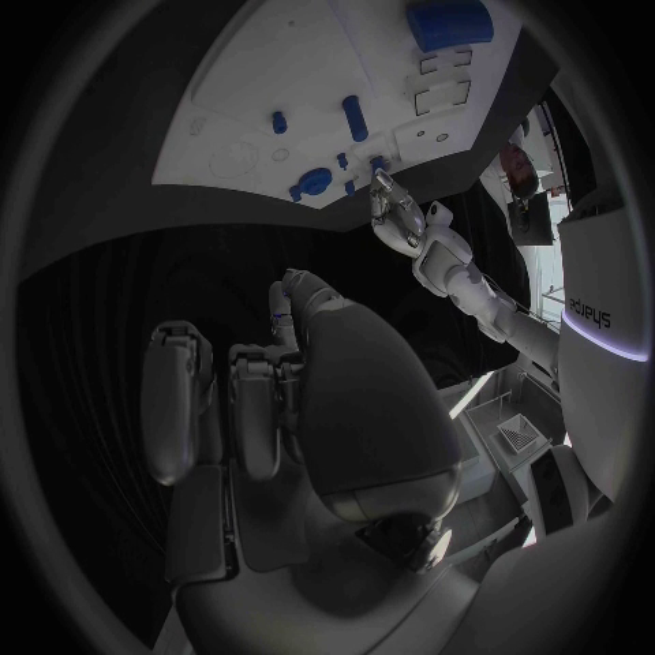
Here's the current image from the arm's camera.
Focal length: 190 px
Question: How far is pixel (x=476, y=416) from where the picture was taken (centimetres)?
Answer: 202.2 centimetres

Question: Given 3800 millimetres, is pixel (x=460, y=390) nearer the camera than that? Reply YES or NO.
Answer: YES

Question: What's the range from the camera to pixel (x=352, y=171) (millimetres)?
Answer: 303 millimetres

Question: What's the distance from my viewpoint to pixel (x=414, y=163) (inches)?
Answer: 11.7 inches

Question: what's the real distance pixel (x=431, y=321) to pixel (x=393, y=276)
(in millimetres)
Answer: 367 millimetres

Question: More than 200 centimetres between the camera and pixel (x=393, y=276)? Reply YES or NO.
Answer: NO

